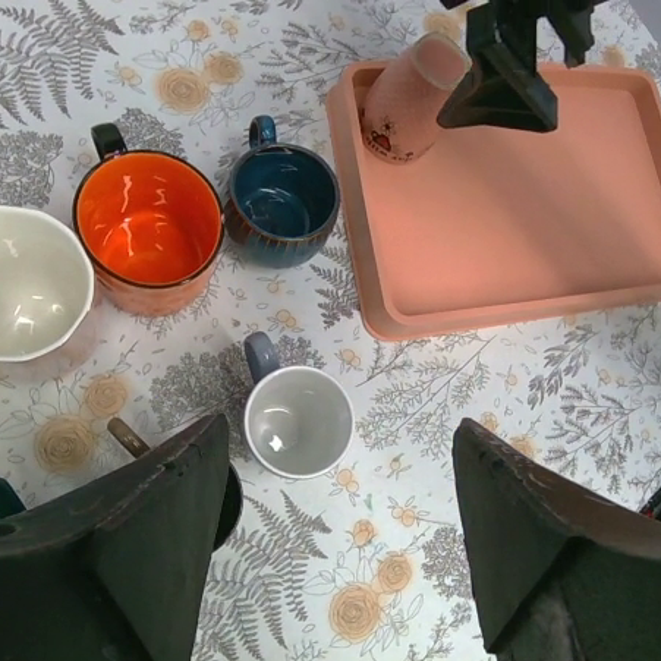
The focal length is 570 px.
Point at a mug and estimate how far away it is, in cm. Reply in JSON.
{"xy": [282, 205], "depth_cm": 45.6}
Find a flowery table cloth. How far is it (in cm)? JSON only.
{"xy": [337, 597], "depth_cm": 41.9}
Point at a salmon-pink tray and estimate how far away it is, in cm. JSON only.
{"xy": [507, 226], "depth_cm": 50.6}
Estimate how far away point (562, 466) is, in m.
0.50
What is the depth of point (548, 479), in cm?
10.0
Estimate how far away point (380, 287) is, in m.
0.43
